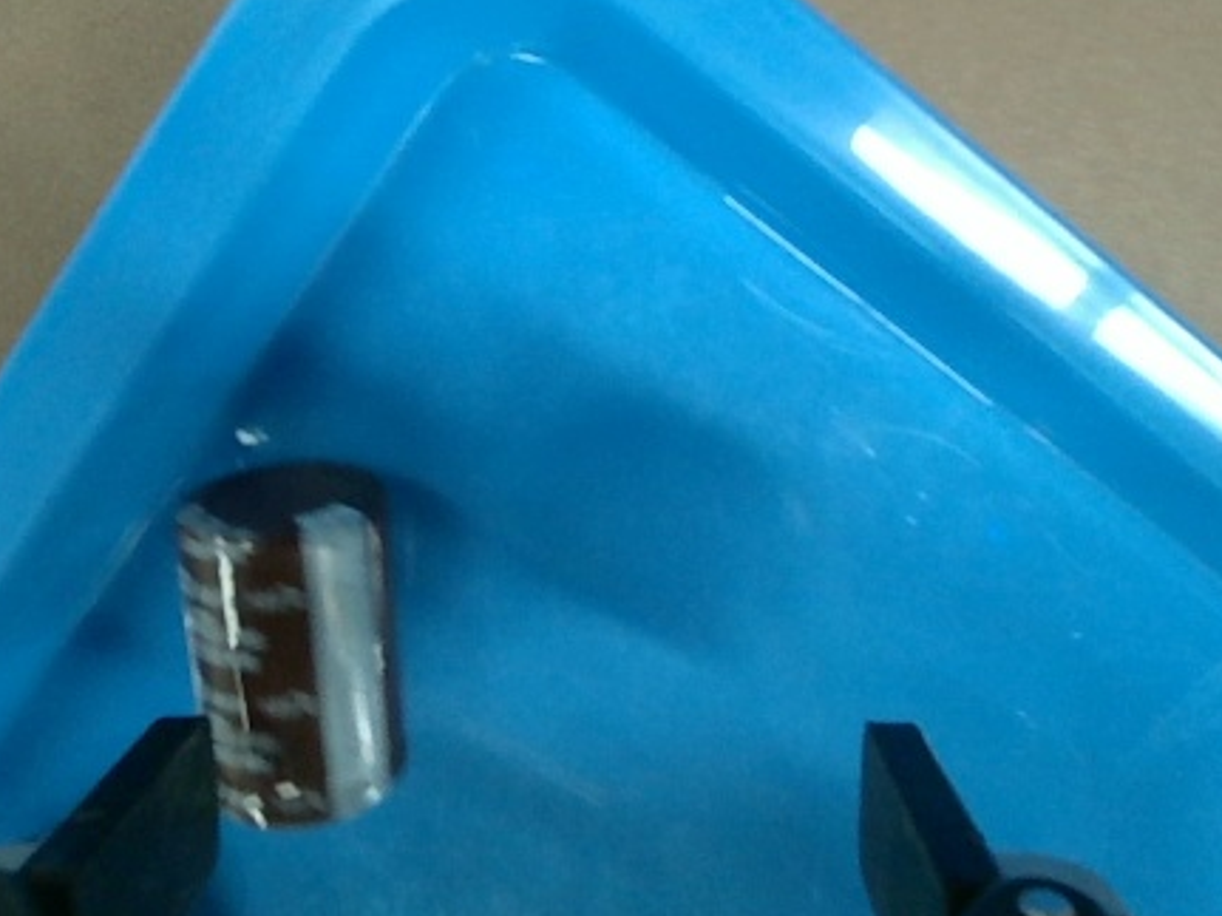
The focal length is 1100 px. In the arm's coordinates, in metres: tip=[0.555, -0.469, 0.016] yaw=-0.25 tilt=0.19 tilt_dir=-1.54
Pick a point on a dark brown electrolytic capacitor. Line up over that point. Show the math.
Dark brown electrolytic capacitor: pixel (287, 648)
Where the gripper would land: (538, 706)
Gap right in the picture ≈ -0.031 m
Gap up in the picture ≈ 0.029 m
Picture right, in the arm's axes = (cos(yaw), sin(yaw)) = (cos(-0.25), sin(-0.25)) = (0.969, -0.247)
Picture up, in the arm's axes = (-sin(yaw), cos(yaw)) = (0.247, 0.969)
Move = gap right × picture right + gap up × picture up = -0.031 × (0.969, -0.247) + 0.029 × (0.247, 0.969) = (-0.023, 0.036) m
Goal = tip + move = (0.555, -0.469) + (-0.023, 0.036) = (0.532, -0.433) m
Distance to move = √((-0.023)² + 0.036²) = 0.043 m
Lined up to begin with (within 0.02 m)? 0.043 ≥ 0.02, so no
